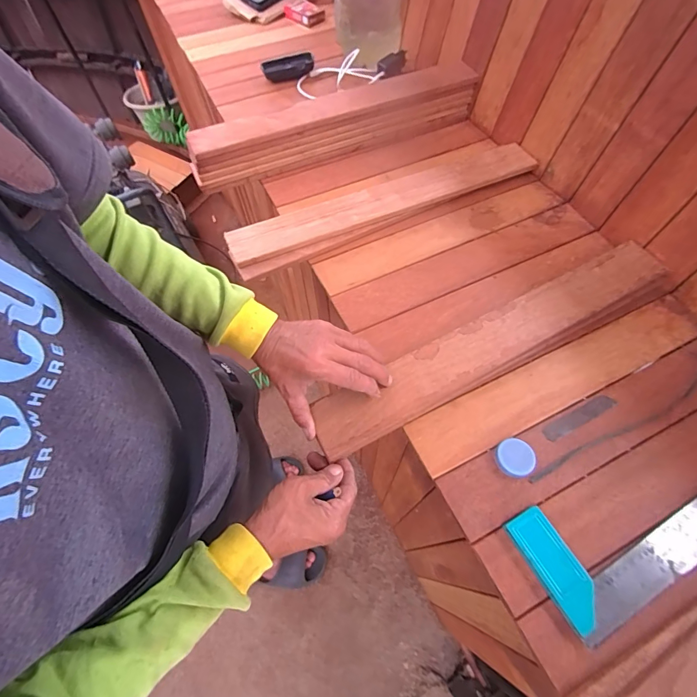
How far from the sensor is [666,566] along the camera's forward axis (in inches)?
13.82

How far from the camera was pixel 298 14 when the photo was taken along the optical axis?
0.929 metres

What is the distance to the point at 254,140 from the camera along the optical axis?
0.596 metres

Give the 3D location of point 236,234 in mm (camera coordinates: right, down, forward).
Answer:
(-162, -165, 547)

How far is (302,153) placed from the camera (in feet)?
2.113

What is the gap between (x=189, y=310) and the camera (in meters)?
0.369

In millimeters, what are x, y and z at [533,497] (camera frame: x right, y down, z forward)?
(190, 153, 387)

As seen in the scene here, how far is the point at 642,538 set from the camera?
36.5cm

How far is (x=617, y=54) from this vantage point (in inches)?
19.07

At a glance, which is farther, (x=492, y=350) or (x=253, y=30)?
(x=253, y=30)

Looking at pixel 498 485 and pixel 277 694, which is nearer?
pixel 498 485

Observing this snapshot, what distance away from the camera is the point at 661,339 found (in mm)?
478

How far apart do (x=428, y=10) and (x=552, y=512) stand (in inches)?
34.82

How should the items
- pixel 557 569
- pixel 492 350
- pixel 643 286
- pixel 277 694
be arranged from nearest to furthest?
pixel 557 569
pixel 492 350
pixel 643 286
pixel 277 694

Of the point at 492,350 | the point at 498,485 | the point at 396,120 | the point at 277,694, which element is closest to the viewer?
the point at 498,485

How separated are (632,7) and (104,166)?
61.6 cm

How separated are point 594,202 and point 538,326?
256mm

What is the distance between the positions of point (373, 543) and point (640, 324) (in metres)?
0.924

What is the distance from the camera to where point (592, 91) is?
0.522 meters

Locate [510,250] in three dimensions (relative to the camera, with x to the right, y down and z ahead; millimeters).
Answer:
(239, -145, 557)

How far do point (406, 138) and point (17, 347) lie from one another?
71.9cm

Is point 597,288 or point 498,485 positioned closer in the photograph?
point 498,485

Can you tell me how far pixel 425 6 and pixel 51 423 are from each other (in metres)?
0.930
